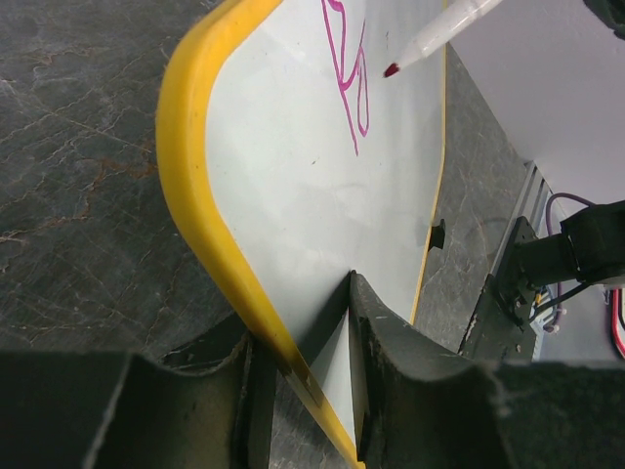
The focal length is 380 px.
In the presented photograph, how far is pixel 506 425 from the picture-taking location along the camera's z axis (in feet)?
0.099

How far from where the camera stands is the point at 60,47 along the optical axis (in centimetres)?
23.1

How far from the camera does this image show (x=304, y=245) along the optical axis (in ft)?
0.366

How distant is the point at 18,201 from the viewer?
19.2 cm

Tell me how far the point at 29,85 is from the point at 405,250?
9.91 inches

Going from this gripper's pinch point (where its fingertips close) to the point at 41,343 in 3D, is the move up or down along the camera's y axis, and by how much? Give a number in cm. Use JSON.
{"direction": "down", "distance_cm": 3.2}

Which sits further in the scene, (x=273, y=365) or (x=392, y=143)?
(x=392, y=143)

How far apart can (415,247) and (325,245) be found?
0.204 meters

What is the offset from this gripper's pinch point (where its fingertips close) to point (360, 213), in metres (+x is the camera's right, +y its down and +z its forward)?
(0.020, -0.029, 0.016)

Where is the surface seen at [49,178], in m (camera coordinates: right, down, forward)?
(-0.145, -0.031, 0.204)

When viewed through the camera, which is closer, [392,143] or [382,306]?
[382,306]

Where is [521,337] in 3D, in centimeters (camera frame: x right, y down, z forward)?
(25.2, 12.7, 47.1)

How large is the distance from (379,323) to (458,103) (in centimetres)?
59.4

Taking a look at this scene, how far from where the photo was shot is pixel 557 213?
2.439 feet

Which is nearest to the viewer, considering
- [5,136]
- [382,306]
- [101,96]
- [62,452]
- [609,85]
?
[62,452]

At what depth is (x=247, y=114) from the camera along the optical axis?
8.0 centimetres

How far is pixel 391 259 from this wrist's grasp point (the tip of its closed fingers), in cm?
9.3

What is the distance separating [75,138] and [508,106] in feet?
2.333

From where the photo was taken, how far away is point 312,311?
0.390ft

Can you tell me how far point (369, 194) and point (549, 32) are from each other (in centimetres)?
64.7

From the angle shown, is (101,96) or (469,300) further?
(469,300)

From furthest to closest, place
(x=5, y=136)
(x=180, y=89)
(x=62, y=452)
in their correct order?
(x=5, y=136) > (x=180, y=89) > (x=62, y=452)

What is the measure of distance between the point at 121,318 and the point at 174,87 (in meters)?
0.180

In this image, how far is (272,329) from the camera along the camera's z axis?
0.090 metres

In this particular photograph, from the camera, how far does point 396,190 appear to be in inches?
9.10

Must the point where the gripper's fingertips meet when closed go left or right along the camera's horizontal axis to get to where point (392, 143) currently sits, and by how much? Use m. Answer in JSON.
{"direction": "right", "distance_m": 0.042}

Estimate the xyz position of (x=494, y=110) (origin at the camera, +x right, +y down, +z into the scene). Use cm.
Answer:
(33.0, -23.4, 71.4)
